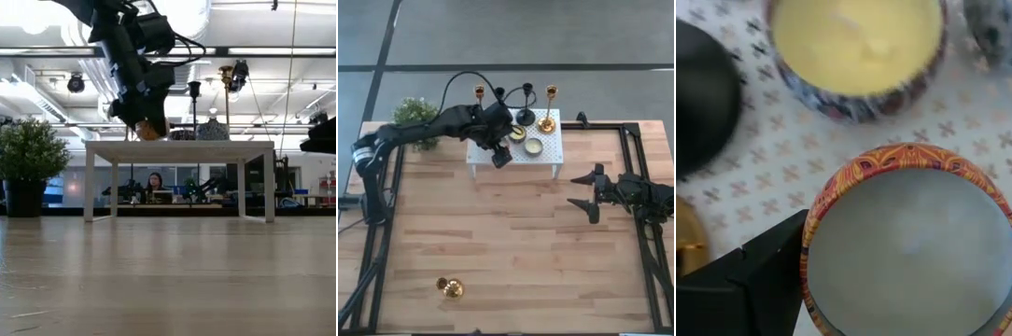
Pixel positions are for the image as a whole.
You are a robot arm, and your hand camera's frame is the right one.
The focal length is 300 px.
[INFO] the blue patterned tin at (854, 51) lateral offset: Left: 0.018 metres
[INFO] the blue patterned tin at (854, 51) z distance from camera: 0.104 metres
